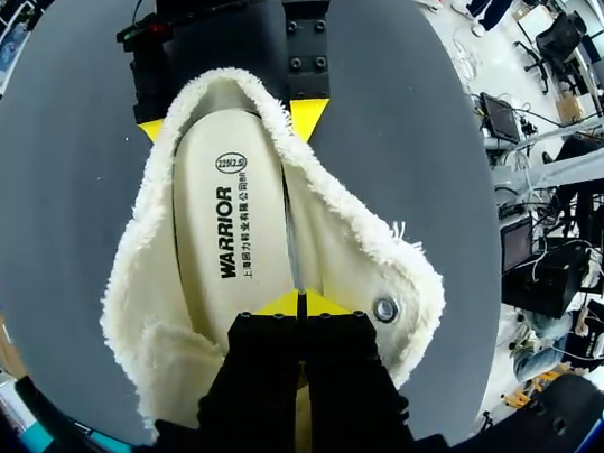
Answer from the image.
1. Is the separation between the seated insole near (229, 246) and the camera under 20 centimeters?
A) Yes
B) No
A)
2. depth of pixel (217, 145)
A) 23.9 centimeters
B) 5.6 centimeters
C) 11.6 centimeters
C)
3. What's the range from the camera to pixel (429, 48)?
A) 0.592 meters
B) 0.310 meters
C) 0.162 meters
C)
